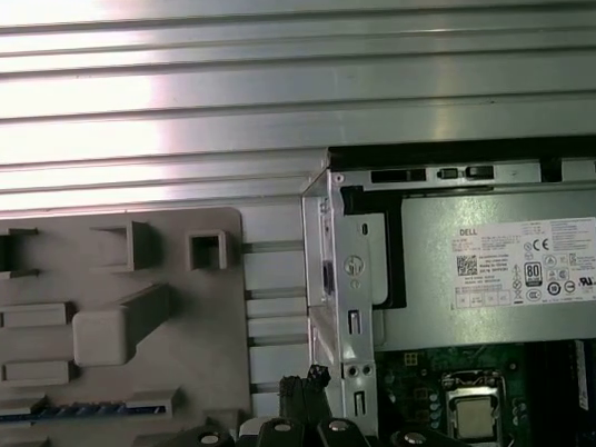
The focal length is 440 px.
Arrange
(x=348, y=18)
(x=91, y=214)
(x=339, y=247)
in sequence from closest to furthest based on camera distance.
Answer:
(x=339, y=247), (x=91, y=214), (x=348, y=18)

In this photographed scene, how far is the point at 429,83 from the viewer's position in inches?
15.37

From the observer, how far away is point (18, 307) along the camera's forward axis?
0.340m

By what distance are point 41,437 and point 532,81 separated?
519 mm

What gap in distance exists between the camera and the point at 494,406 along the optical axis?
363 mm

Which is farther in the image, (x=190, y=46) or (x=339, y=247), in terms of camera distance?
(x=190, y=46)

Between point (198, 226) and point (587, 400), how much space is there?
337 millimetres

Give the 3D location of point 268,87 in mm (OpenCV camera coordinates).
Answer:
(-26, -118, 380)

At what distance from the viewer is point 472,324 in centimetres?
22.5

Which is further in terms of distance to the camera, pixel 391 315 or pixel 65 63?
pixel 65 63

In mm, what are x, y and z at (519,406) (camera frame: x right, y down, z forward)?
(181, 149, 365)

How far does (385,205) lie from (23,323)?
30.8 centimetres

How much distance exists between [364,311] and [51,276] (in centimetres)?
27.8

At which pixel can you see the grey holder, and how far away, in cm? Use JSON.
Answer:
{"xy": [116, 341], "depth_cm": 22.3}

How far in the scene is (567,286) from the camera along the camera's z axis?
229 millimetres

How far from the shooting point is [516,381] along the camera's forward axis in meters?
0.370

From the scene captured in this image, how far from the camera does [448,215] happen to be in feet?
0.738

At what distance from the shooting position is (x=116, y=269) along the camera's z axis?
327 millimetres
